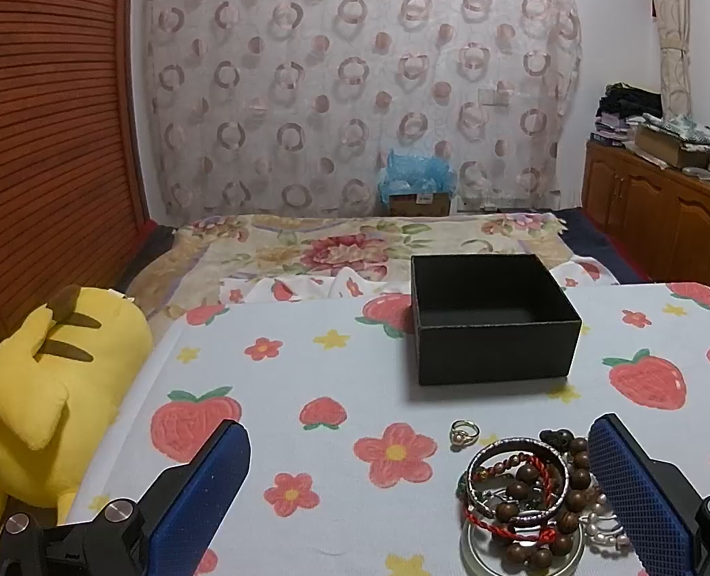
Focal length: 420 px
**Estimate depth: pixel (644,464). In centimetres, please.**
6.9 centimetres

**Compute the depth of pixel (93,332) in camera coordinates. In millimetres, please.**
571 millimetres

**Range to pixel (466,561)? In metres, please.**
0.190 metres

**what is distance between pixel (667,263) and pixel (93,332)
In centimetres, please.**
195.9 centimetres

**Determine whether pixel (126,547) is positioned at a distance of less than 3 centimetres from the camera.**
Nope

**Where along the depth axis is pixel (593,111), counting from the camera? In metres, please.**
1.943 metres

